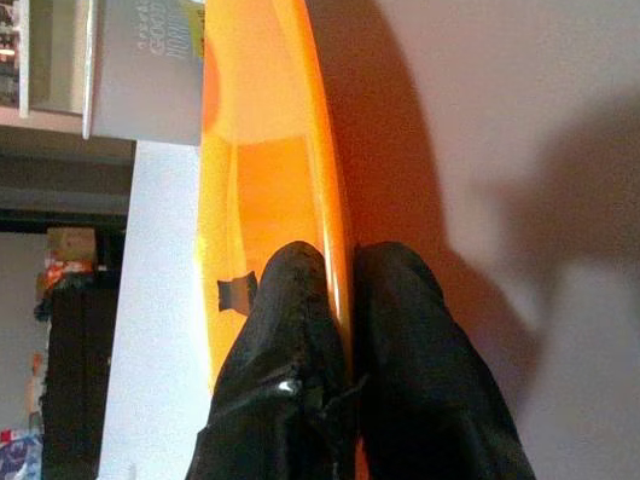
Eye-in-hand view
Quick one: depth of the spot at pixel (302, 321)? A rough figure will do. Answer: 7 cm
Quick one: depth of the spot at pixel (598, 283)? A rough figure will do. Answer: 8 cm
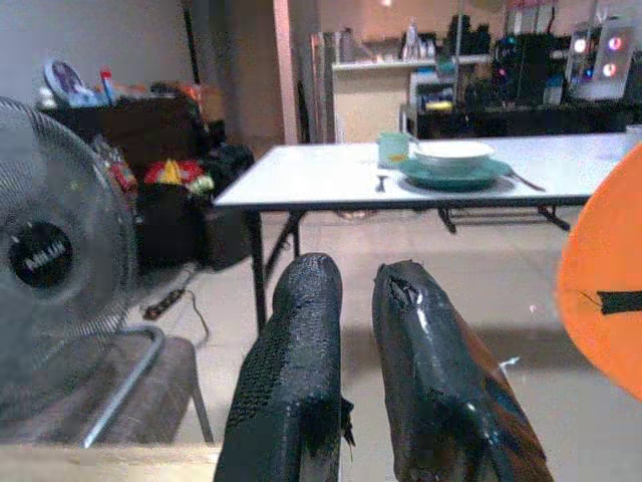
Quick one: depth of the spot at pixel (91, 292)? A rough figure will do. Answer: 65 cm
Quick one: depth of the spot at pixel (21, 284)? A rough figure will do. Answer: 55 cm
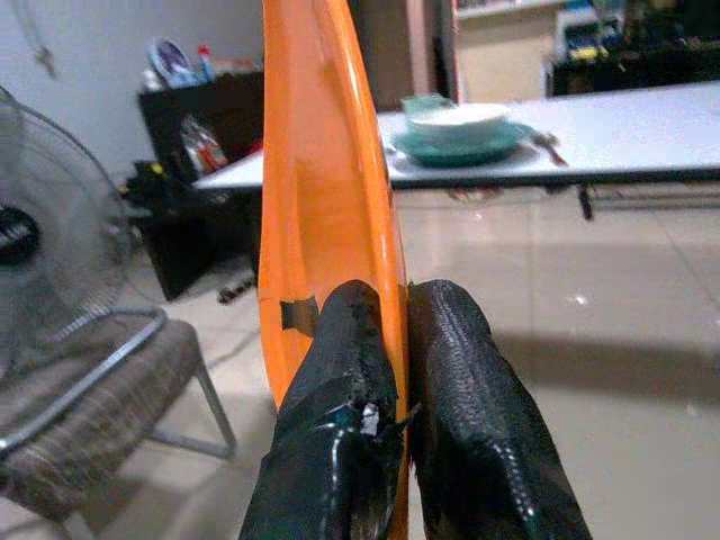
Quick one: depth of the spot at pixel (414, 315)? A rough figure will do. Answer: 8 cm
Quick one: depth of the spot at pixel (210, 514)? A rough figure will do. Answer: 96 cm
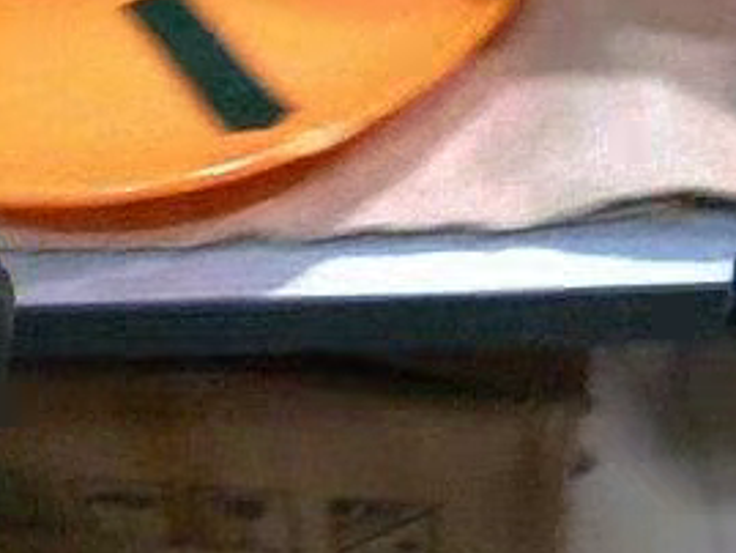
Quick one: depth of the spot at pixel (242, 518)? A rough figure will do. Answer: 52 cm
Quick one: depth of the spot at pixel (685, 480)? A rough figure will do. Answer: 94 cm
